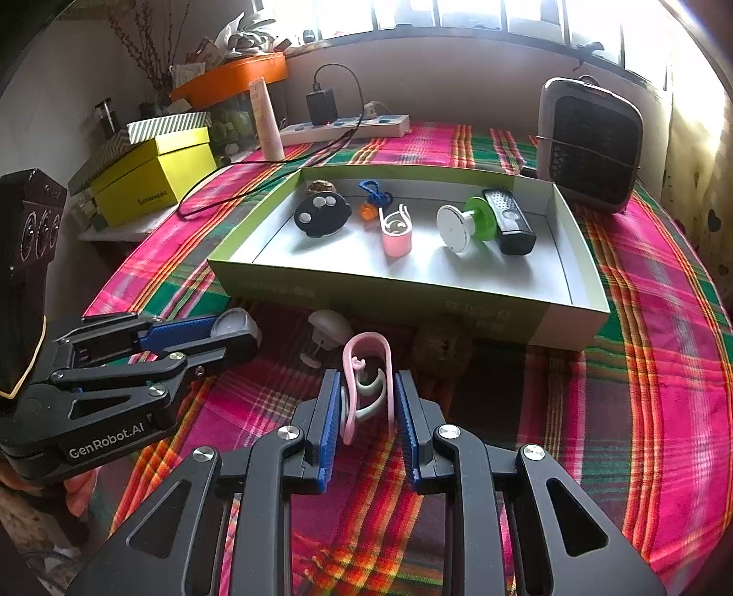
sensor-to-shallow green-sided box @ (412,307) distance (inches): 5.6
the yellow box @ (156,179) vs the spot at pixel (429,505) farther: yellow box @ (156,179)
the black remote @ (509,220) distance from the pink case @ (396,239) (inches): 3.2
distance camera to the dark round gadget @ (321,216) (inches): 8.5
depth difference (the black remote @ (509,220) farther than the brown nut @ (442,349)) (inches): 2.0
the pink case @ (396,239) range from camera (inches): 7.3
